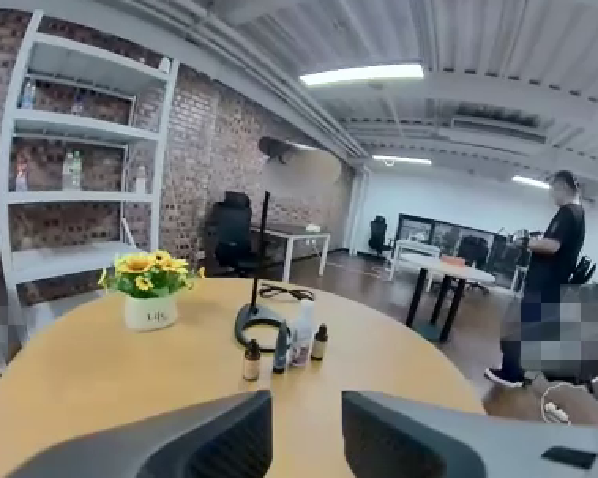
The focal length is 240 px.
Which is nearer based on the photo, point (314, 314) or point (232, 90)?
point (314, 314)

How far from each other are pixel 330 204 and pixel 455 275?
12.509 ft

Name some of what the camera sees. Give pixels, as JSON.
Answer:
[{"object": "person", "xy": [564, 245]}]

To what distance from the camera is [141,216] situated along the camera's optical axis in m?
2.027

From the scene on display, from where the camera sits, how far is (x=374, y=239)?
5868 mm

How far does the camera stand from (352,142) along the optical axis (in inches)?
187.63

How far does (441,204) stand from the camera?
5127 mm

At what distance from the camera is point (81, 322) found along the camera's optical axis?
16.90 inches

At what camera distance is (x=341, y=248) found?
6.419 metres

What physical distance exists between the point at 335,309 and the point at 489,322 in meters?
3.469

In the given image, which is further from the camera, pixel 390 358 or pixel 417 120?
pixel 417 120

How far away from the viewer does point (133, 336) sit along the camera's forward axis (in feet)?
1.426

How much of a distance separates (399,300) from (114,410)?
3567mm

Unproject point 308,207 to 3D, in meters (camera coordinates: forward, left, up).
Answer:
(4.656, -0.184, 0.621)

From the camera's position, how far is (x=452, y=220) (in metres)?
5.027

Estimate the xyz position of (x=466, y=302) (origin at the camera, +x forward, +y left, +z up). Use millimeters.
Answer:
(3644, -3007, -1064)

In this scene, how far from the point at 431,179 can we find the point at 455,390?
5.768 metres

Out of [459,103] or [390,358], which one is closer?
[390,358]
